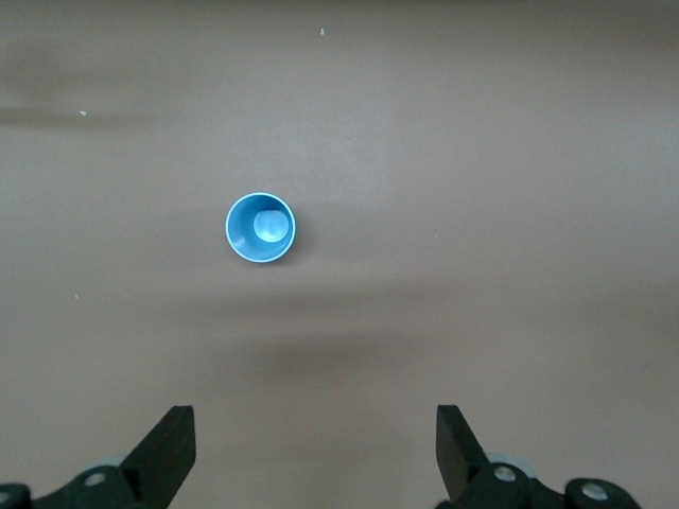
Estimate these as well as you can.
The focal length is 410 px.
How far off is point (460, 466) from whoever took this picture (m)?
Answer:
Close to 0.118 m.
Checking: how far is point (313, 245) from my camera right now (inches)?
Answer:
22.6 in, roughly.
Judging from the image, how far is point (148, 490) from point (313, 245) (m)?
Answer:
Around 0.466 m, point to point.
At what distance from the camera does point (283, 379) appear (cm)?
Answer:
Looks like 59.9 cm.
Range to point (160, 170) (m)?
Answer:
Somewhere near 0.547 m.
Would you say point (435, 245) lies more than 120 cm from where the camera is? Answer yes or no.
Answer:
No.
